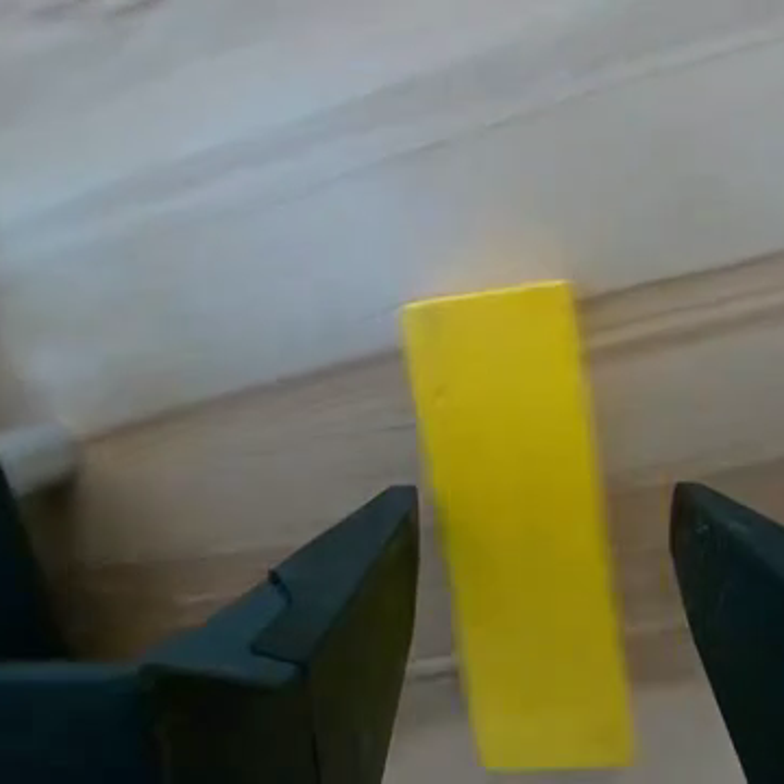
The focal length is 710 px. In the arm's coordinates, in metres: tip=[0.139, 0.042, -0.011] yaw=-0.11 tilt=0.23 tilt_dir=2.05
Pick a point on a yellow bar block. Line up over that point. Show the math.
Yellow bar block: at (512, 512)
Where the gripper would land: (556, 521)
Offset right in the picture ≈ -0.006 m
Offset up in the picture ≈ 0.003 m
Picture right, in the arm's axes = (cos(yaw), sin(yaw)) = (cos(-0.11), sin(-0.11)) = (0.994, -0.110)
Picture up, in the arm's axes = (-sin(yaw), cos(yaw)) = (0.110, 0.994)
Move = offset right × picture right + offset up × picture up = -0.006 × (0.994, -0.110) + 0.003 × (0.110, 0.994) = (-0.006, 0.004) m
New position = tip + move = (0.139, 0.042) + (-0.006, 0.004) = (0.133, 0.046) m
Length of the move = √((-0.006)² + 0.004²) = 0.007 m
Already lined up (within 0.02 m)? 0.007 < 0.02, so yes
